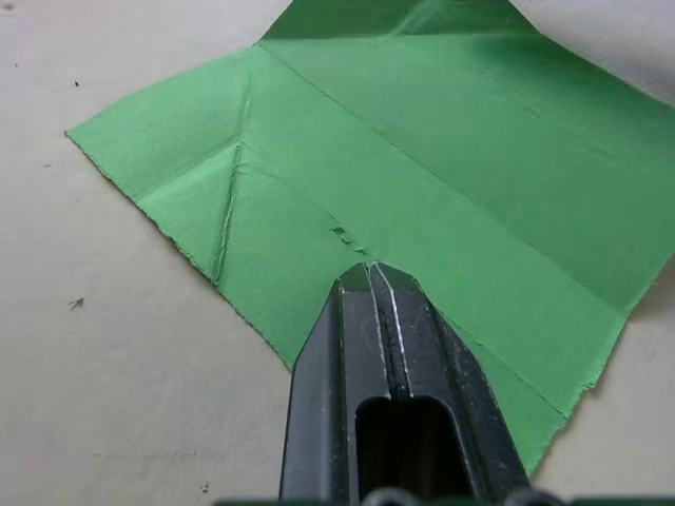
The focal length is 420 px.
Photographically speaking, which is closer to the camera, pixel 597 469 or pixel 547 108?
pixel 597 469

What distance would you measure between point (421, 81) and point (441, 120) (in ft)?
0.065

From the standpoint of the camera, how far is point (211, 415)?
8.6cm

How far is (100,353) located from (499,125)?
0.132m

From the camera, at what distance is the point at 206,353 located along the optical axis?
92 mm

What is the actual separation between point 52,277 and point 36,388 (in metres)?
0.026

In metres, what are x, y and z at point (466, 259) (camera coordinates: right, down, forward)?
(0.033, 0.002, 0.108)

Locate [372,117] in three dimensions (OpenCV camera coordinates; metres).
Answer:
(0.011, -0.043, 0.134)

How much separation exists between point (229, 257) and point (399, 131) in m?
0.067

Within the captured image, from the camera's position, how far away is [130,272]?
10.1cm

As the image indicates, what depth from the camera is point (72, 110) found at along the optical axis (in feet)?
0.417

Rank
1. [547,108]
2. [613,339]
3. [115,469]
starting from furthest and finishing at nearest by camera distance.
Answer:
[547,108]
[613,339]
[115,469]

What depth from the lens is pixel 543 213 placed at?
0.390ft

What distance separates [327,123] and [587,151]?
86mm

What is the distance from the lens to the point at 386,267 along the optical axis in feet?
0.319

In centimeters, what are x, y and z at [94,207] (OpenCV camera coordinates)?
(-6.5, -1.2, 10.9)

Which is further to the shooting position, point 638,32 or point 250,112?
point 638,32

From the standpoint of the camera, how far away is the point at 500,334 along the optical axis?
3.81 inches

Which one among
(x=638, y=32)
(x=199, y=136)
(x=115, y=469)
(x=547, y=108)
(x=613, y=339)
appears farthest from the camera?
(x=638, y=32)

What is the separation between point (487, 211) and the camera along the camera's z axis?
0.387ft

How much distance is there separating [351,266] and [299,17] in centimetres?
10.9

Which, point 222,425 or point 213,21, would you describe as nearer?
point 222,425

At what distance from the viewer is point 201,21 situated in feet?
0.527
